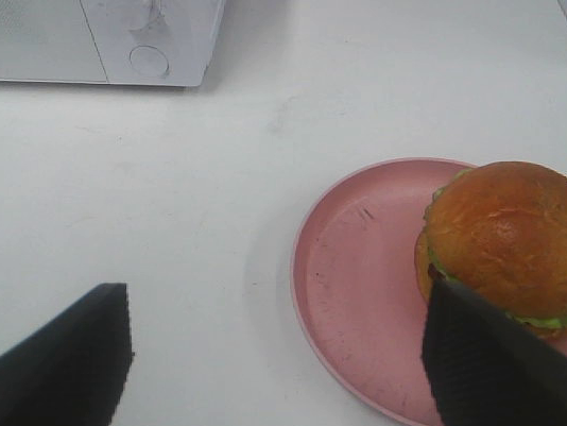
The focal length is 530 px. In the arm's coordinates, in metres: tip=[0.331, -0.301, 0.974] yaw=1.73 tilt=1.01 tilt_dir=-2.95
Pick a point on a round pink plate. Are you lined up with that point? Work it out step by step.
Round pink plate: pixel (361, 269)
Going straight down, the gripper lands: below the image
Error right in the image ≈ 0.060 m
Error up in the image ≈ 0.140 m
Image right, in the arm's axes = (cos(yaw), sin(yaw)) = (cos(1.73), sin(1.73)) = (-0.159, 0.987)
Image up, in the arm's axes = (-sin(yaw), cos(yaw)) = (-0.987, -0.159)
Move = error right × image right + error up × image up = 0.060 × (-0.159, 0.987) + 0.140 × (-0.987, -0.159) = (-0.148, 0.037) m
Target = tip + move = (0.331, -0.301) + (-0.148, 0.037) = (0.183, -0.264) m
Distance to move = √((-0.148)² + 0.037²) = 0.153 m
Lined up (within 0.02 m)? 0.153 ≥ 0.02, so no
